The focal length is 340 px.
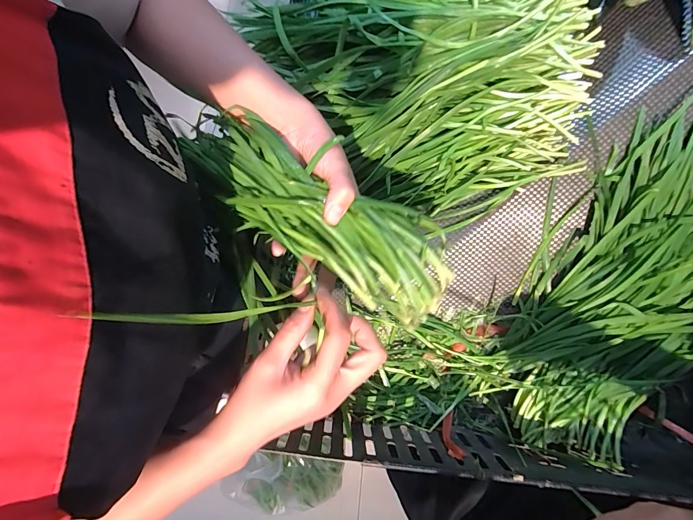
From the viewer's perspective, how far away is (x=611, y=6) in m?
0.383

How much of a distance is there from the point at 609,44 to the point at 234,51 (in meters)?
0.426

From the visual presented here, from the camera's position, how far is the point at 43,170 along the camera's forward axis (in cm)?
16.4

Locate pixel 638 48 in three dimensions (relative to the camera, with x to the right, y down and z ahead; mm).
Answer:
(330, -240, 382)

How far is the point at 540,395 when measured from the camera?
428 mm

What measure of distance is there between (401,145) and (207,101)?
0.693 ft

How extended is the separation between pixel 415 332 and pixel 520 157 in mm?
246

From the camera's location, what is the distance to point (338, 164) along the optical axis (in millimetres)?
277

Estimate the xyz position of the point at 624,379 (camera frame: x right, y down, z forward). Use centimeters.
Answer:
(34.1, 14.7, 41.4)

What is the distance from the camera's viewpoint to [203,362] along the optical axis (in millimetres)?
349

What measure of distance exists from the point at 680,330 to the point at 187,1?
2.062 ft

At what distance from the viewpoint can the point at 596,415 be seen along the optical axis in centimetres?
44.2

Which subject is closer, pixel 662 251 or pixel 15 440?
pixel 15 440

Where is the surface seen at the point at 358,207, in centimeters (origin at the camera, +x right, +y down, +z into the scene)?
(1.0, -4.4, 28.0)

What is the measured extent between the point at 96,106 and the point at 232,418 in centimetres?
22.1

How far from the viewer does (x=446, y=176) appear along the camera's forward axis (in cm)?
40.7

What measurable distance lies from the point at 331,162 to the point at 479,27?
0.708 ft

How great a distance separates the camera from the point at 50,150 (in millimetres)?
165

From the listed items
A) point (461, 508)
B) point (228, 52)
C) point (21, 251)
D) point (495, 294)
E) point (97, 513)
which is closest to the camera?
point (21, 251)

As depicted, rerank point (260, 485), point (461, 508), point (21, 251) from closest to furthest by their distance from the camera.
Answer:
point (21, 251) → point (461, 508) → point (260, 485)

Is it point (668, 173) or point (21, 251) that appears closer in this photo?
point (21, 251)

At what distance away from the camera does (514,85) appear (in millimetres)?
352

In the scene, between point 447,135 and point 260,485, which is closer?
point 447,135
